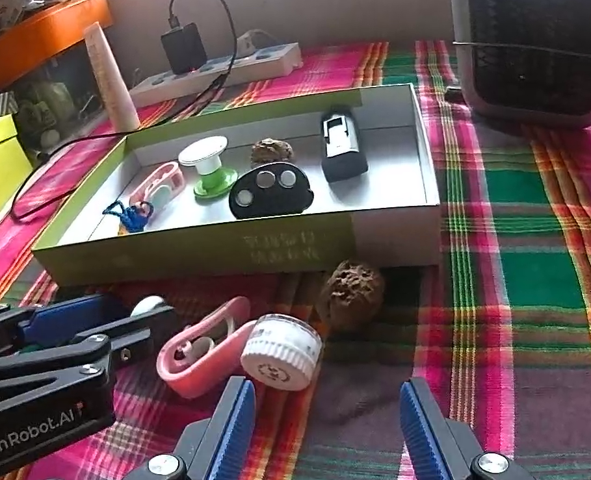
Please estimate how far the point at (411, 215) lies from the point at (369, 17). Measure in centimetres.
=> 50.1 centimetres
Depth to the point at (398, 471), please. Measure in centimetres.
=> 11.4 centimetres
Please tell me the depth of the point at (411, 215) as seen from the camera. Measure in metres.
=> 0.161 metres
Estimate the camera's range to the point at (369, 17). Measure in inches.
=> 21.0 inches
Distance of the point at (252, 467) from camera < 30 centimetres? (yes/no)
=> yes
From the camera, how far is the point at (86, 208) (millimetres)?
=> 274 millimetres
